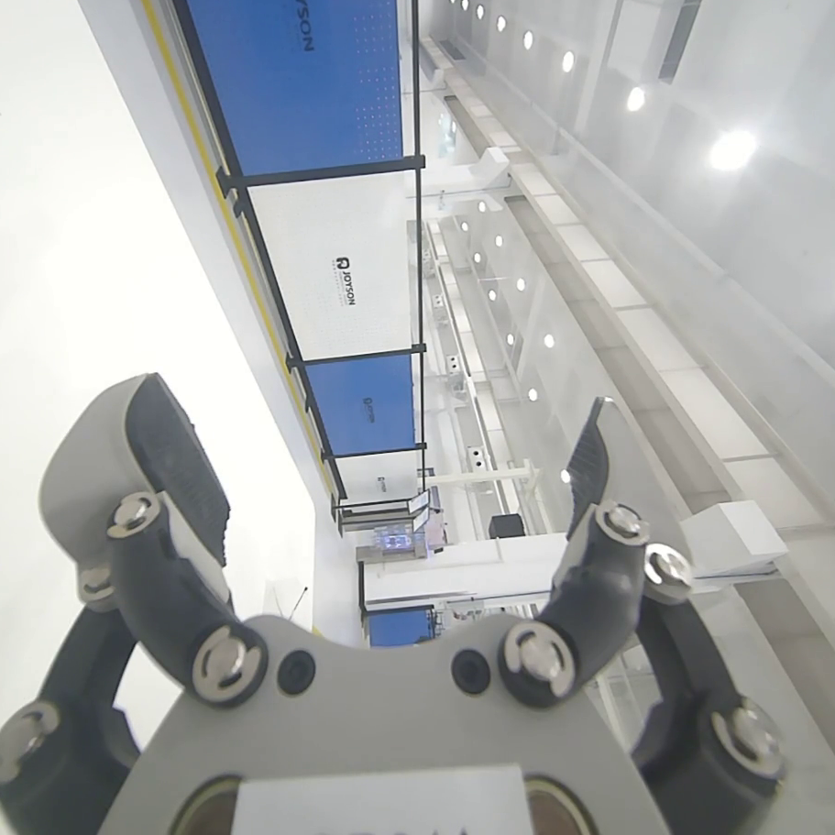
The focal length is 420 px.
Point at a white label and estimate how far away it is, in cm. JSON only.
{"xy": [461, 799], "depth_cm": 4.5}
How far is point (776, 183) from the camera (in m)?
2.326
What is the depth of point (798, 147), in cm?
215.8
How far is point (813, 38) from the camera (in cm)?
196.9
